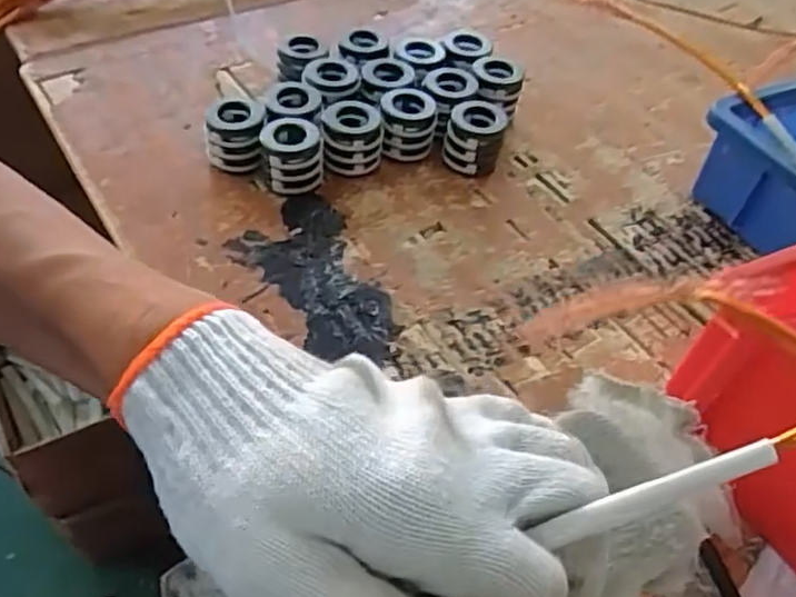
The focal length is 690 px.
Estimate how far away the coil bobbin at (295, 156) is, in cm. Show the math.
Opposite edges: (291, 117), (291, 195)
Actual size ≈ 6.1 cm
Apparent size = 195 − 117 = 78 px
Depth = focal length × actual size ÷ apparent size = 690 × 6.1 ÷ 78 = 54.0 cm
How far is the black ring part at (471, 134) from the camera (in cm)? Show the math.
Opposite edges: (484, 100), (462, 175)
Actual size ≈ 6.5 cm
Apparent size = √((484 − 462)² + (175 − 100)²) = 78 px
Depth = focal length × actual size ÷ apparent size = 690 × 6.5 ÷ 78 = 57.5 cm
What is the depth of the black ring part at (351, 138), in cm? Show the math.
Opposite edges: (351, 99), (351, 177)
Actual size ≈ 6.3 cm
Apparent size = 177 − 99 = 78 px
Depth = focal length × actual size ÷ apparent size = 690 × 6.3 ÷ 78 = 55.7 cm
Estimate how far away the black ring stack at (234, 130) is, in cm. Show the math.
Opposite edges: (234, 96), (234, 174)
Actual size ≈ 6.3 cm
Apparent size = 174 − 96 = 78 px
Depth = focal length × actual size ÷ apparent size = 690 × 6.3 ÷ 78 = 55.7 cm
